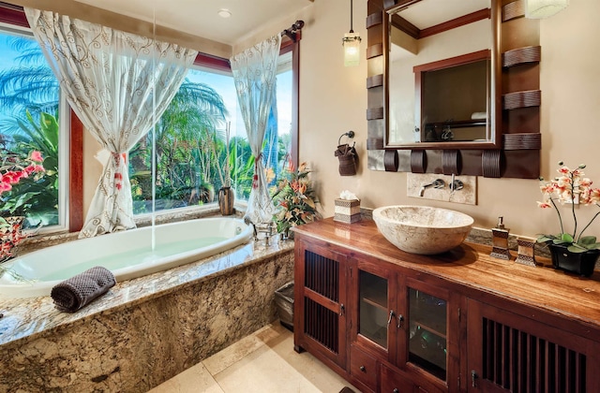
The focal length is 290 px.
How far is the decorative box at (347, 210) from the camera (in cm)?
205.9
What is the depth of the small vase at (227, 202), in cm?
350.0
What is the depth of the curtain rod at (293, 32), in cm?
264.7
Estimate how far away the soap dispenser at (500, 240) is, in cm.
139.6
